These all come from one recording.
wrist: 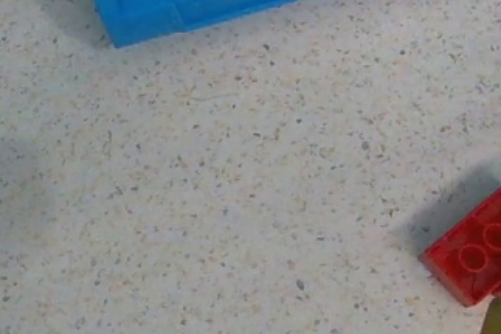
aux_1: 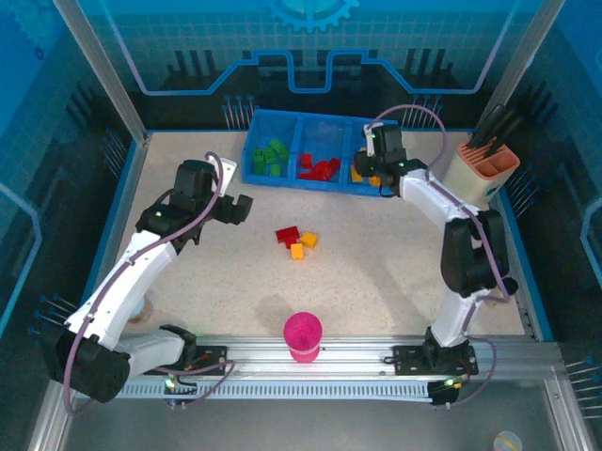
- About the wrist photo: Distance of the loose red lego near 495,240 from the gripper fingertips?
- Estimated at 25.3 cm.
